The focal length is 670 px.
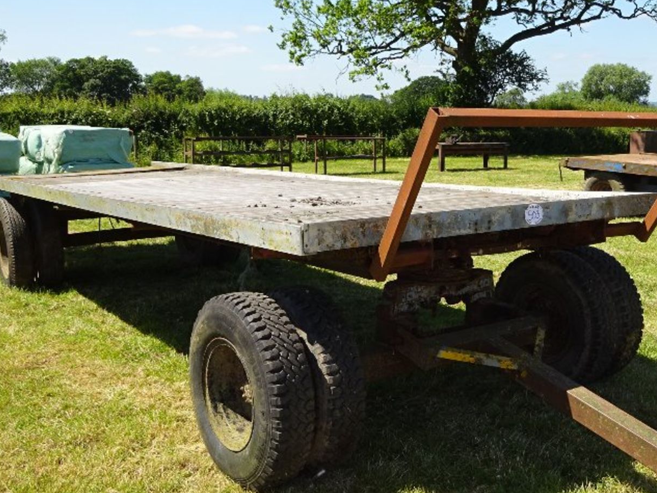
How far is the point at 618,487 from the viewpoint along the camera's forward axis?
8.31ft

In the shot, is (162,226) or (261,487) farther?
(162,226)

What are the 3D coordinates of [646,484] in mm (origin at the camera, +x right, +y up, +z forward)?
(1272, -953, 2552)

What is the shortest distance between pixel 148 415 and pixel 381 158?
58.1ft

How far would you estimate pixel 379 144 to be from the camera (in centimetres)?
2400

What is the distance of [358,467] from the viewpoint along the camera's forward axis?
2.78m

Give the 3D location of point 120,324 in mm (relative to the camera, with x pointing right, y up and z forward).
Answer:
(-1454, -555, 4892)

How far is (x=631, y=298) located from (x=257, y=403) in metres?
1.95

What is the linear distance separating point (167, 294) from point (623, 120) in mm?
4258

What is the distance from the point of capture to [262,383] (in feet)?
8.03

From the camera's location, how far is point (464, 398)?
345 cm

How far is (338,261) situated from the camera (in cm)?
261

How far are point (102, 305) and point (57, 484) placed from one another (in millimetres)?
2755

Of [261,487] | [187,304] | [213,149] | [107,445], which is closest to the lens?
[261,487]

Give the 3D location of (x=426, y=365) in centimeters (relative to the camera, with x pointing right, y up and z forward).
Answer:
(41, -50, 279)

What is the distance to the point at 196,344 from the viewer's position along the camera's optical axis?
2.92m

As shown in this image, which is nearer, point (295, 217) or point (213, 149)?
point (295, 217)

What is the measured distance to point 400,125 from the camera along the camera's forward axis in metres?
25.9

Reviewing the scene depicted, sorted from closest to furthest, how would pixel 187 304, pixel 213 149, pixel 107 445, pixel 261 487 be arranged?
pixel 261 487 < pixel 107 445 < pixel 187 304 < pixel 213 149

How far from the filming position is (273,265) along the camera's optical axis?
6571mm

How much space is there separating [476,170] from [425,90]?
16.5 metres

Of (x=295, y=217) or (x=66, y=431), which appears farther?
(x=66, y=431)

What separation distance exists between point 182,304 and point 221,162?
51.3 ft
